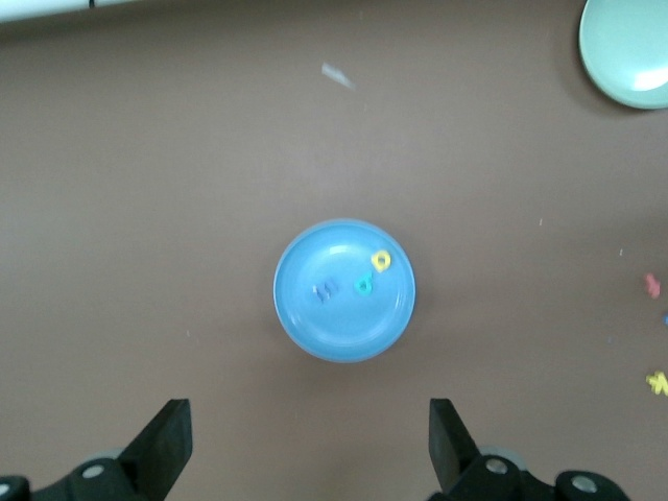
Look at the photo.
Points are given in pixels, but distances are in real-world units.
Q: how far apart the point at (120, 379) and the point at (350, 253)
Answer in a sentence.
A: From the point at (120, 379) to the point at (350, 253) it is 39.5 centimetres.
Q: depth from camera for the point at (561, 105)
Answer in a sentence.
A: From the look of it, the point at (561, 105) is 56.1 centimetres from the camera.
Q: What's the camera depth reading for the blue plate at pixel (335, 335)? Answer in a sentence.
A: The blue plate at pixel (335, 335) appears at a camera distance of 58.2 centimetres.
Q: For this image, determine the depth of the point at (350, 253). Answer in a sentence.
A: The z-distance from the camera to the point at (350, 253) is 57.4 centimetres.
